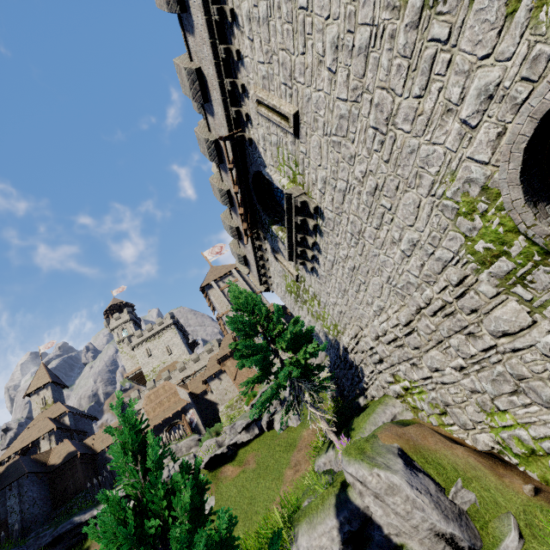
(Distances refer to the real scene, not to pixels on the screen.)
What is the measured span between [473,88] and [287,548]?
11493mm

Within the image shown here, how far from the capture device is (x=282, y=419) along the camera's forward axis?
12.2 metres

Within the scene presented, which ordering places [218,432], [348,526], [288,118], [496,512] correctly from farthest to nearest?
[218,432] → [288,118] → [348,526] → [496,512]

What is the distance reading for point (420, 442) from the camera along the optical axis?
7520 mm

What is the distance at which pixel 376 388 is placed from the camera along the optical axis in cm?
1211

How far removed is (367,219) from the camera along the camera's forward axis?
8.23 metres

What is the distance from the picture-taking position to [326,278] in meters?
12.5

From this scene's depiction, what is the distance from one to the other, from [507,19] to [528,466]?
28.7ft

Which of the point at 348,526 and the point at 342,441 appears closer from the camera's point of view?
the point at 348,526

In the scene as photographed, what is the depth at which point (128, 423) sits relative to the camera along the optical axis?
5168 mm

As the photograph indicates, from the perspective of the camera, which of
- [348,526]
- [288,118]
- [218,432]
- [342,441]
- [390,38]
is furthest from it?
[218,432]

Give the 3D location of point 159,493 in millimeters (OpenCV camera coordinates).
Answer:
(-1811, 3427, 4309)

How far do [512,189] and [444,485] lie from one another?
6793 mm

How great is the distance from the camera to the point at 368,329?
11.3m

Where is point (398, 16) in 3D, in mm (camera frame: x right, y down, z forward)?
(2181, -4567, 4863)

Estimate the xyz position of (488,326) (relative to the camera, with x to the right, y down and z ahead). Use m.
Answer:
(4.80, 1.15, 6.19)

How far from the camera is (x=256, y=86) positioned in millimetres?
9445

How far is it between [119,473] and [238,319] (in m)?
9.04

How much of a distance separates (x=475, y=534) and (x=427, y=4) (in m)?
10.0

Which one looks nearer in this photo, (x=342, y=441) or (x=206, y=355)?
(x=342, y=441)

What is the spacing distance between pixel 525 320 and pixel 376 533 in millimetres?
5890

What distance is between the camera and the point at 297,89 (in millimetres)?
7887

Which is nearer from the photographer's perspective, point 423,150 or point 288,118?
point 423,150
